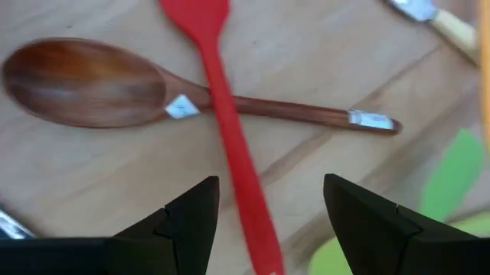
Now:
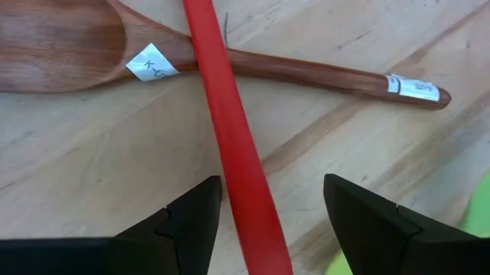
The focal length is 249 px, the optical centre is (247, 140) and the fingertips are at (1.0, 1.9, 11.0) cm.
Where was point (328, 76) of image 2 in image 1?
[305, 113]
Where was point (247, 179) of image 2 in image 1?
[248, 185]
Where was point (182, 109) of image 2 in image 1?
[201, 138]
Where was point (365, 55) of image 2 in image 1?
[332, 96]
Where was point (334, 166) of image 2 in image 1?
[315, 180]
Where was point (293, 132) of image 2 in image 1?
[282, 154]
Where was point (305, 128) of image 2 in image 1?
[290, 151]
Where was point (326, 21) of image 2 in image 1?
[304, 72]
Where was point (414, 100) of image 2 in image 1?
[372, 129]
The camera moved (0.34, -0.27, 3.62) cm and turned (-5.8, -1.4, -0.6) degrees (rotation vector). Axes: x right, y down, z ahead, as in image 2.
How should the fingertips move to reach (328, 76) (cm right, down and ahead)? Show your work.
Same point in image 1: (305, 113)
Lens distortion: small
Without the rotation = (305, 113) rotated by (5.8, 1.4, 0.6) degrees = (313, 88)
Disparity in x = 313 - 328 = -15 px
Pixels from centre = 313 - 247 = 66 px
Depth = (focal length * move right - pixels from centre * move ahead) / disparity = (249 * 0.34 - 66 * 3.62) / (-15) = (84.66 - 238.92) / (-15) = -154.26 / (-15) = 10.3 cm
Right of the camera = (x - centre x) * depth / focal length = (328 - 247) * 10.3 / 249 = 3.4 cm
Down from the camera = (y - centre y) * depth / focal length = (76 - 140) * 10.3 / 249 = -2.6 cm
From the fingertips = (right, down, depth) - fingertips = (3.4, -2.6, 10.3) - (1.0, 1.9, 11.0) = (2.4, -4.5, -0.7) cm
If I closed now, would that point be between the fingertips? no
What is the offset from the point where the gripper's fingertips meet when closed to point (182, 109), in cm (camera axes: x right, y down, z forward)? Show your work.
Same point in image 1: (201, 138)
Lens distortion: small
Without the rotation = (201, 138) rotated by (5.8, 1.4, 0.6) degrees = (207, 112)
Disparity in x = 207 - 182 = 25 px
Pixels from centre = 207 - 247 = -40 px
Depth = (focal length * move right - pixels from centre * move ahead) / disparity = (249 * 0.34 - (-40) * 3.62) / 25 = (84.66 - (-144.8)) / 25 = 229.46 / 25 = 9.2 cm
Right of the camera = (x - centre x) * depth / focal length = (182 - 247) * 9.2 / 249 = -2.4 cm
Down from the camera = (y - centre y) * depth / focal length = (109 - 140) * 9.2 / 249 = -1.1 cm
From the fingertips = (right, down, depth) - fingertips = (-2.4, -1.1, 9.2) - (1.0, 1.9, 11.0) = (-3.4, -3.0, -1.8) cm
If I closed now, would that point be between the fingertips? no
